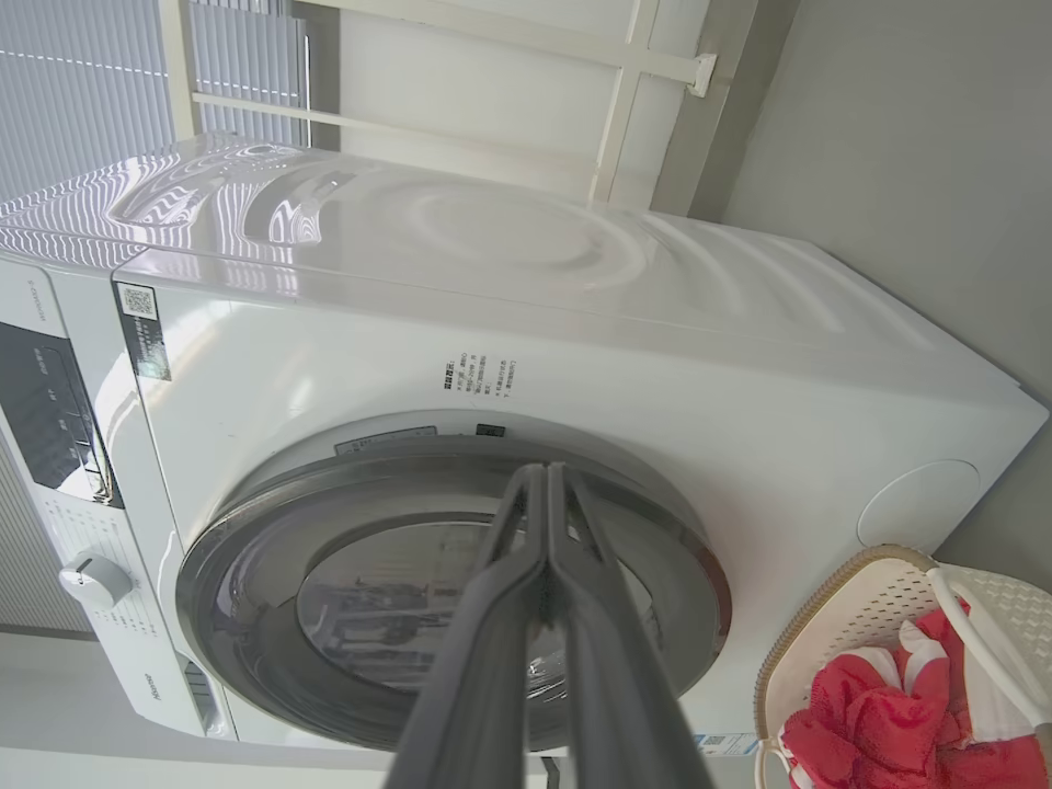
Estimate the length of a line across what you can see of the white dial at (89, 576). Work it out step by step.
Real size ~ 5.6 cm
Edges: (70, 562), (119, 599)
Size in pixels = sqrt((119 - 70)**2 + (599 - 562)**2) = 61 px
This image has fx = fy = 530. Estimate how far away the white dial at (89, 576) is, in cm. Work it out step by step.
Distance = focal length * real size / size in pixels = 530 * 5.6 / 61 = 48.7 cm
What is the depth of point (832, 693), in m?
0.467
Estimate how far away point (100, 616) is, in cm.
53.1
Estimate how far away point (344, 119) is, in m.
1.132
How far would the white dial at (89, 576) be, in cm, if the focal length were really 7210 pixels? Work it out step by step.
Distance = focal length * real size / size in pixels = 7210 * 5.6 / 61 = 661.9 cm
